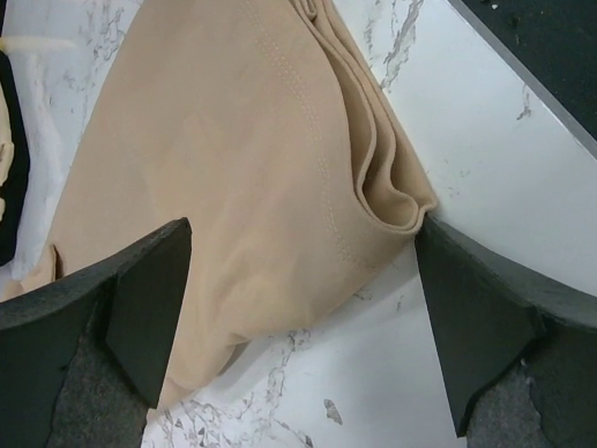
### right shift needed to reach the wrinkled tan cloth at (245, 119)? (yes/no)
no

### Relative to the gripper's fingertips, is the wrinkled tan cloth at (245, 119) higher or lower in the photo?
higher

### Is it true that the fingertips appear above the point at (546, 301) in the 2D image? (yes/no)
yes

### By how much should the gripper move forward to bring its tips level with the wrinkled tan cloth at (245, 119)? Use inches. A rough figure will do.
~3in

